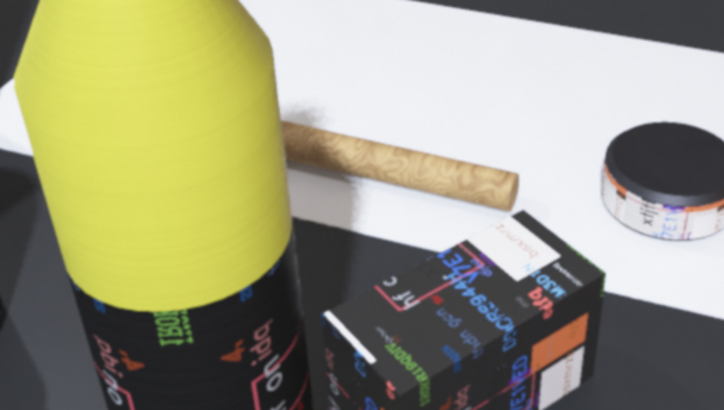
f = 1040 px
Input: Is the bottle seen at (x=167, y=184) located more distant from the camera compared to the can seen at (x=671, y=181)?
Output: No.
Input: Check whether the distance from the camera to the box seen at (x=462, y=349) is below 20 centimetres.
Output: No.
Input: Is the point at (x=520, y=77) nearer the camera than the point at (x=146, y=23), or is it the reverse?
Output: The point at (x=146, y=23).
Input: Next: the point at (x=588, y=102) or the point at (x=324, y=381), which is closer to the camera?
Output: The point at (x=324, y=381).
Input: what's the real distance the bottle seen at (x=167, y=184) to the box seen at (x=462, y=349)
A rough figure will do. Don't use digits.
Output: Eighteen centimetres.
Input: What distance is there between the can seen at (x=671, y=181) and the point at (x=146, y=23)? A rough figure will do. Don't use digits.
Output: Thirty-eight centimetres.
